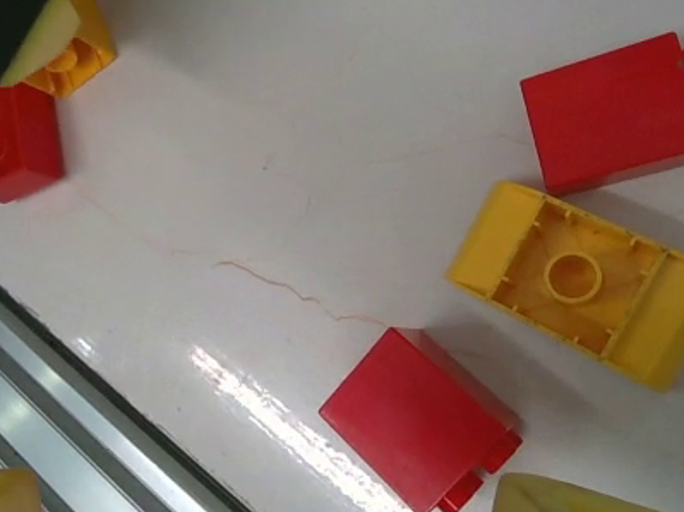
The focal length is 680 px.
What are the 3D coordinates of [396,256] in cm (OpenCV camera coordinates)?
(1.6, 0.0, 21.3)

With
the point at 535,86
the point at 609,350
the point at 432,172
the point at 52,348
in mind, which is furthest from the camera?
the point at 52,348

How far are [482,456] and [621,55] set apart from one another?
108 millimetres

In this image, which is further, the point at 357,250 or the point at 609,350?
the point at 357,250

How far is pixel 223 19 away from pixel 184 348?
12.2 centimetres

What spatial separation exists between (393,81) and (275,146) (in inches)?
1.78

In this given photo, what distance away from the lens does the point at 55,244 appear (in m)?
0.263

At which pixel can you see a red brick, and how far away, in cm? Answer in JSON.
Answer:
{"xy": [415, 418], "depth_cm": 17.4}

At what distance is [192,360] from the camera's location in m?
0.235

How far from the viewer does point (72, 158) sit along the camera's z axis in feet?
0.869

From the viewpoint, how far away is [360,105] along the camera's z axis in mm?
223

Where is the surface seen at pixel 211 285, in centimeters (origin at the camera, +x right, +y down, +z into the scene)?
(-4.6, 1.0, 23.5)

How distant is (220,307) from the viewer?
23.3cm

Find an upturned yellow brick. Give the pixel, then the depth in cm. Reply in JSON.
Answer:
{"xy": [587, 281], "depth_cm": 17.6}

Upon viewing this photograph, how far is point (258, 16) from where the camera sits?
0.241 metres

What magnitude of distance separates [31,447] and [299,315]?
0.425ft

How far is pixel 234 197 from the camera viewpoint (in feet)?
0.775

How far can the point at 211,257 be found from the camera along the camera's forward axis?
0.237 m

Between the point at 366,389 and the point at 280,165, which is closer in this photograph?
the point at 366,389
